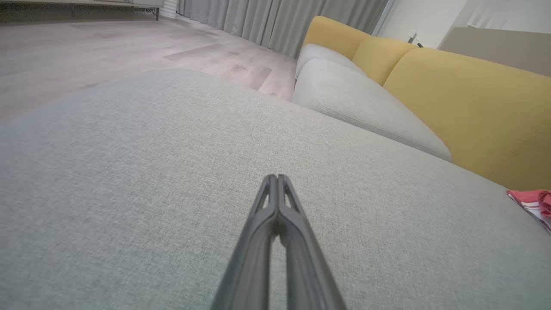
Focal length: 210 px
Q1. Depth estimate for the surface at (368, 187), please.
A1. It's about 25.9 centimeters away.

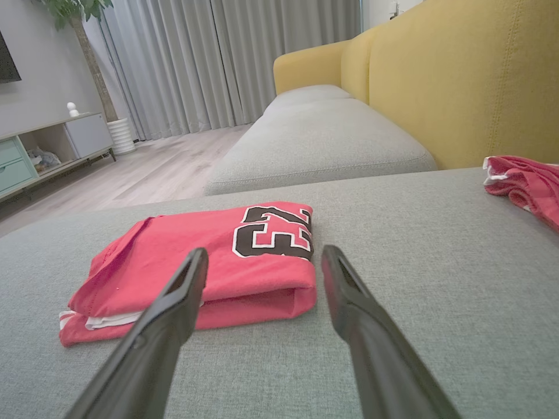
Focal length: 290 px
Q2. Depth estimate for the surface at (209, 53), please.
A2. It's about 342.5 centimeters away.

